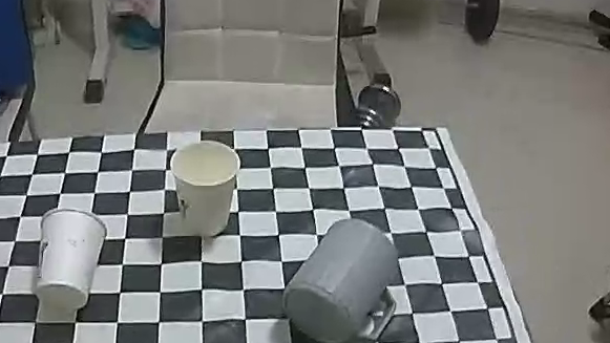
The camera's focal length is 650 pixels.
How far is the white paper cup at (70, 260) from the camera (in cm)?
69.2
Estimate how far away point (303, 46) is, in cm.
143.1
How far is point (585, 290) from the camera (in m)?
1.650
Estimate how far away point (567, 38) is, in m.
2.674
